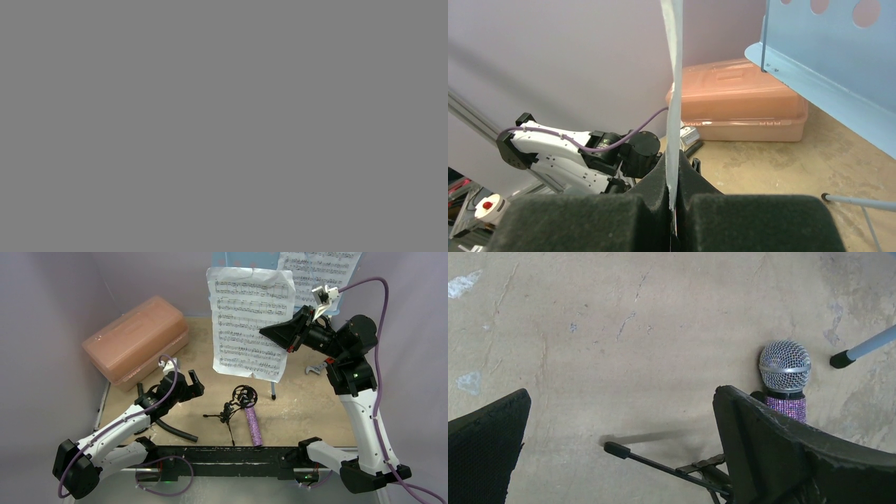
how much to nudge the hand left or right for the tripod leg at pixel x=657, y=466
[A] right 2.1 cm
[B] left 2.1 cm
[A]
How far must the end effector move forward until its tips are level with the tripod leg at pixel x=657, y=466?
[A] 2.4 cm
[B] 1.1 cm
[A]
